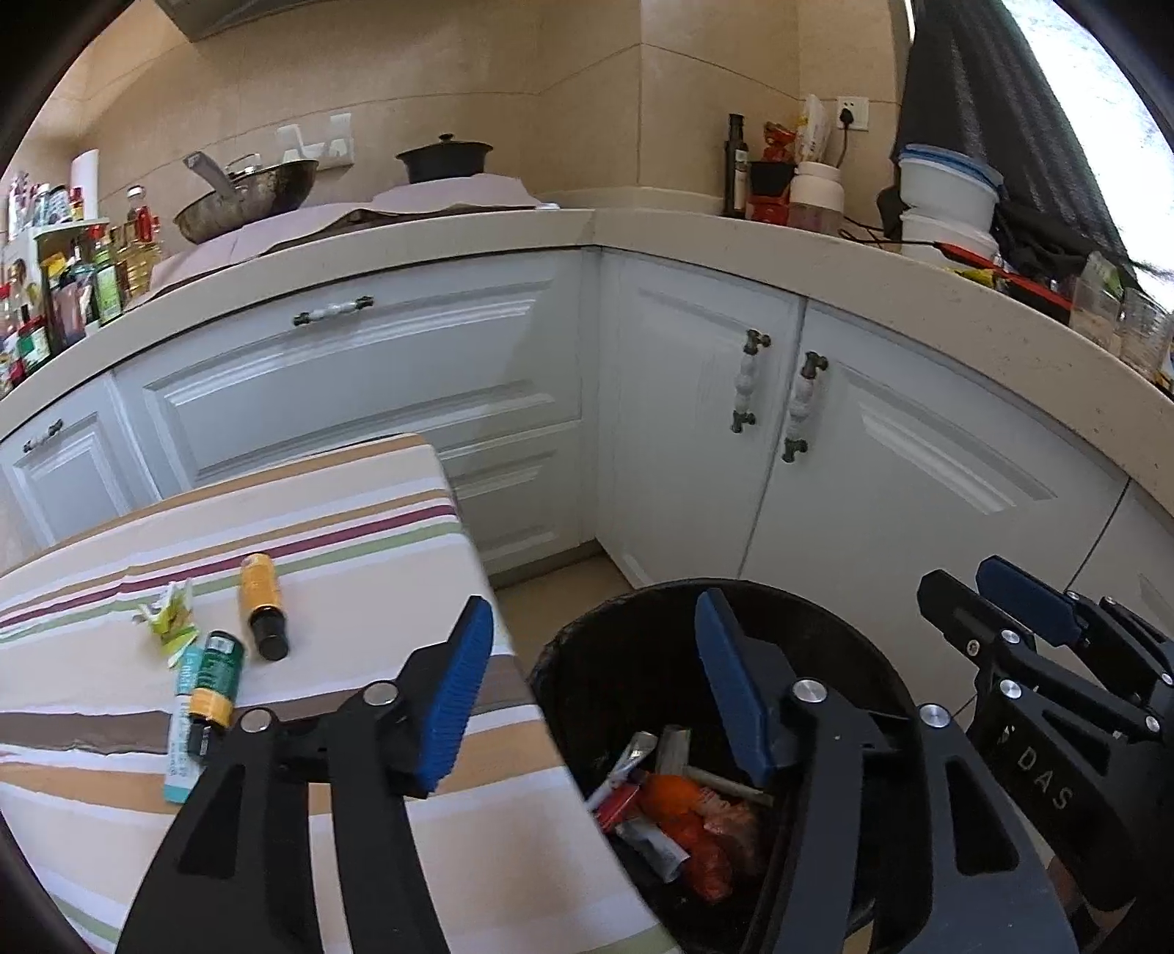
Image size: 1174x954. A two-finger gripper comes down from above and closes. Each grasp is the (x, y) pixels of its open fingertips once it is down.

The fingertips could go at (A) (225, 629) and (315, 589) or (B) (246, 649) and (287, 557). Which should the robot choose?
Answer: A

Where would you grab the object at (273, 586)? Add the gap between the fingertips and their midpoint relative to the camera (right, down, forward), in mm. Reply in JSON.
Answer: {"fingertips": [[238, 627], [300, 596]], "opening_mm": 46, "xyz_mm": [-183, 67, 199]}

